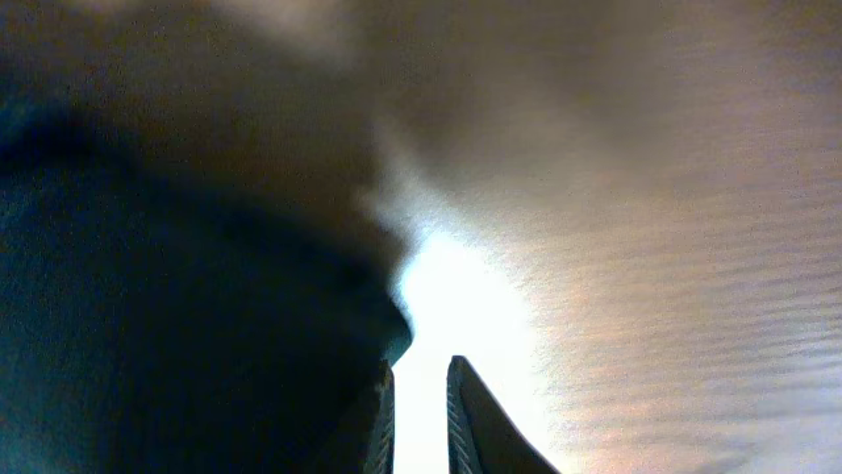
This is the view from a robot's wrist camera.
How far away is the navy cloth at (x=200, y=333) from the hand's fingertips? In inches, please.
2.7
